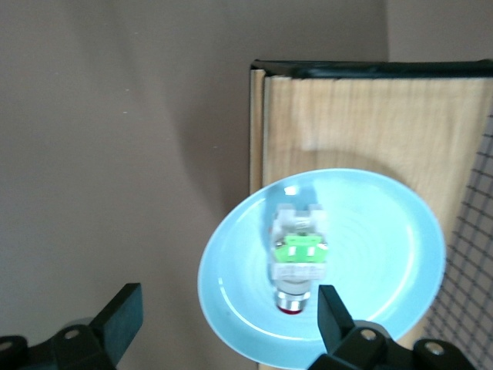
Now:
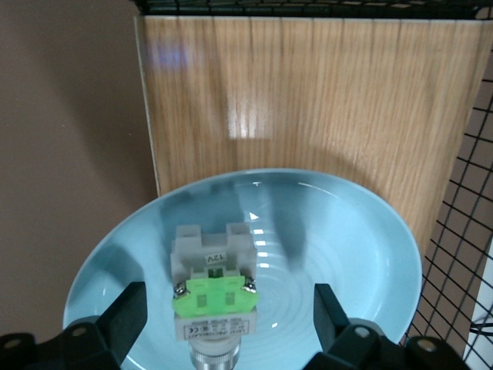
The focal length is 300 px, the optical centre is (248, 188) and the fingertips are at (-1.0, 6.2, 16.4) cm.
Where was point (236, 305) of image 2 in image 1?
[314, 256]
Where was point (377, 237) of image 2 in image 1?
[411, 223]
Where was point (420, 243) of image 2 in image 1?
[445, 233]
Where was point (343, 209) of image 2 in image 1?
[388, 201]
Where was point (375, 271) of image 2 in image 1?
[409, 251]
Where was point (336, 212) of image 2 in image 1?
[382, 202]
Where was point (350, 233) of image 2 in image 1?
[391, 219]
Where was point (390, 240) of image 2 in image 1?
[421, 225]
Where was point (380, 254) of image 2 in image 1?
[413, 237]
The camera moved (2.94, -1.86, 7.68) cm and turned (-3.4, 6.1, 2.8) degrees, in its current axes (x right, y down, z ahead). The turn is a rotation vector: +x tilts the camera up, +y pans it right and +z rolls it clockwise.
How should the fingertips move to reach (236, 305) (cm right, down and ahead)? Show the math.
Match in image 1: (314, 256)
Lens distortion: small
With the camera's turn undone = (314, 256) rotated by (3.4, -6.1, -2.8) degrees = (283, 234)
Shift in y = 234 - 305 = -71 px
Pixels from centre = 234 - 188 = 46 px
Depth = (focal length * move down - pixels from centre * move ahead) / shift = (300 * (-1.86) - 46 * 7.68) / (-71) = (-558 - 353.28) / (-71) = -911.28 / (-71) = 12.8 cm
Right of the camera = (x - centre x) * depth / focal length = (236 - 248) * 12.8 / 300 = -0.5 cm
Down from the camera = (y - centre y) * depth / focal length = (305 - 188) * 12.8 / 300 = 5.0 cm
Offset = (right, down, depth) - fingertips = (-0.5, 5.0, 12.8) - (-1.0, 6.2, 16.4) = (0.5, -1.2, -3.6) cm
Between the fingers? maybe
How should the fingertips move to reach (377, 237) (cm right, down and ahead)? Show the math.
Match in image 1: (411, 223)
Lens distortion: small
With the camera's turn undone = (411, 223) rotated by (3.4, -6.1, -2.8) degrees = (372, 197)
Shift in y = 197 - 237 = -40 px
Pixels from centre = 197 - 188 = 9 px
Depth = (focal length * move down - pixels from centre * move ahead) / shift = (300 * (-1.86) - 9 * 7.68) / (-40) = (-558 - 69.12) / (-40) = -627.12 / (-40) = 15.7 cm
Right of the camera = (x - centre x) * depth / focal length = (377 - 248) * 15.7 / 300 = 6.8 cm
Down from the camera = (y - centre y) * depth / focal length = (237 - 188) * 15.7 / 300 = 2.6 cm
Offset = (right, down, depth) - fingertips = (6.8, 2.6, 15.7) - (-1.0, 6.2, 16.4) = (7.8, -3.6, -0.7) cm
Between the fingers? no
